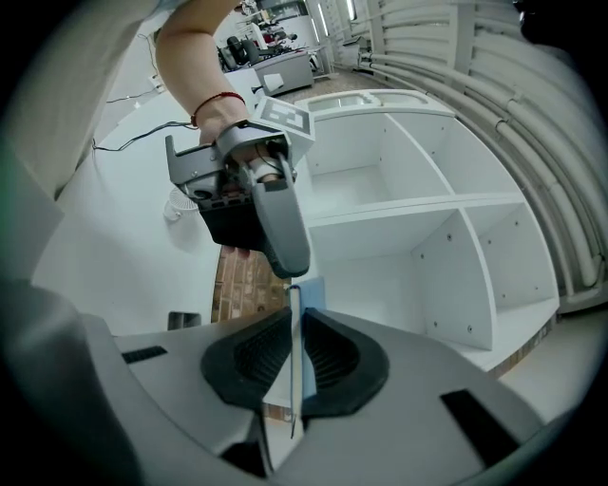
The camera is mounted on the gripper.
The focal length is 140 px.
Between point (246, 322) and point (265, 160), the one more in the foreground is point (246, 322).
Between point (374, 327) and point (217, 119), the one more in the foreground is point (374, 327).
Point (187, 206) sits 38.4 cm from the camera.
distance from point (187, 206) to point (265, 160) is roughly 43.1 cm
